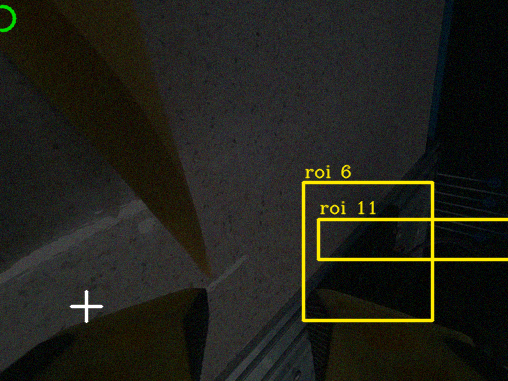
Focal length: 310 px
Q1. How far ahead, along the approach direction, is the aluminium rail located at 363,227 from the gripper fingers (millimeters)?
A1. 222 millimetres.

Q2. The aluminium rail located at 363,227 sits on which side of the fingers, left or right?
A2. Right.

